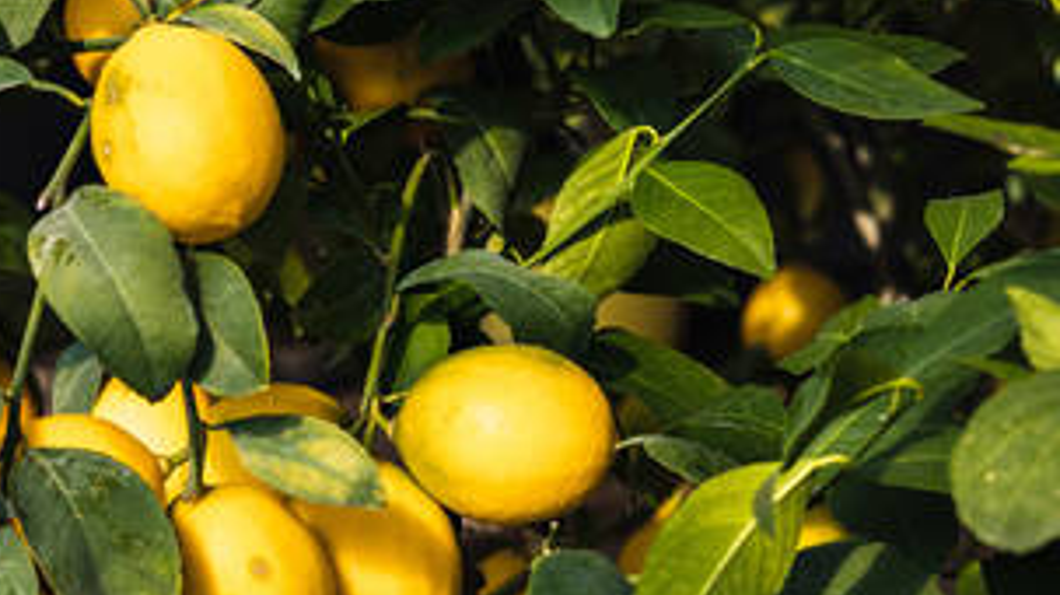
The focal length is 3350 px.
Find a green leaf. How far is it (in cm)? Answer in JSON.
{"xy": [708, 586], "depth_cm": 94.9}
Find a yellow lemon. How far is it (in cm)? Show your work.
Pixel: (190, 131)
Opposite edges: (134, 33), (246, 225)
Size in the image = sqrt((246 - 134)**2 + (225 - 33)**2) = 222 px
Physical size ~ 6.8 cm
Depth = focal length * physical size / size in the image = 3350 * 6.8 / 222 = 102.6 cm
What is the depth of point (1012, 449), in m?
0.897
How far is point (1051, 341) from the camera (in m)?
0.923
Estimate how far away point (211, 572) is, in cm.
105.3
